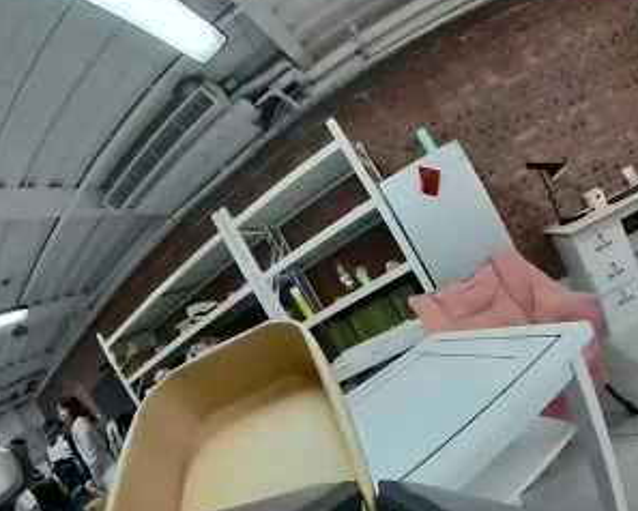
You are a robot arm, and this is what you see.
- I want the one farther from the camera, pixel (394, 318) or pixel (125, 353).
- Pixel (125, 353)
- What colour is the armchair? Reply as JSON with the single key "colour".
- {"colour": "pink"}
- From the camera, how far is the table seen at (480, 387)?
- ~0.52 m
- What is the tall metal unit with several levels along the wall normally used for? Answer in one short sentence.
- It is used for storing and displaying items.
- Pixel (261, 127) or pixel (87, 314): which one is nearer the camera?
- Pixel (261, 127)
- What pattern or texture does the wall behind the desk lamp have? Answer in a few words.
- Exposed brickwork
